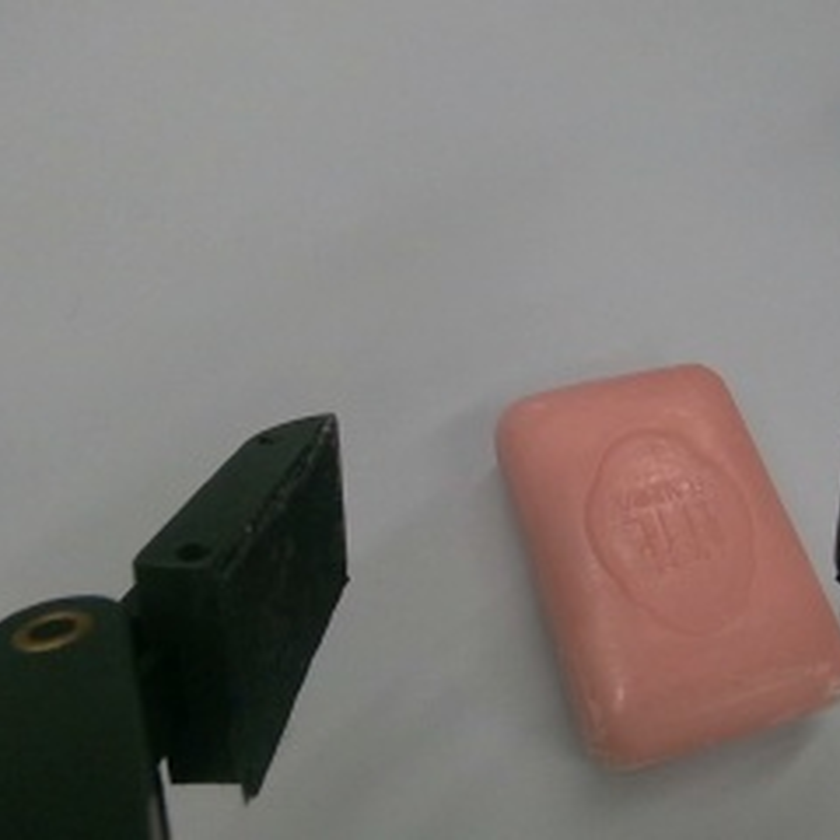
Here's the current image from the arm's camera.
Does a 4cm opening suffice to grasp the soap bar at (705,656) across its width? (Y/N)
N.
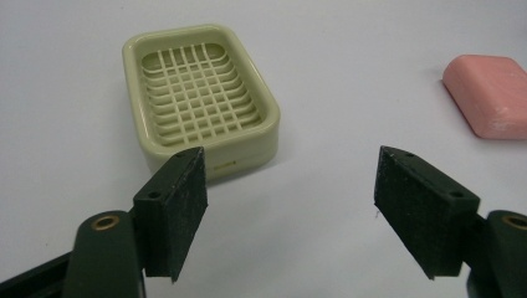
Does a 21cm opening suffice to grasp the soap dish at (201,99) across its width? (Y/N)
Y.
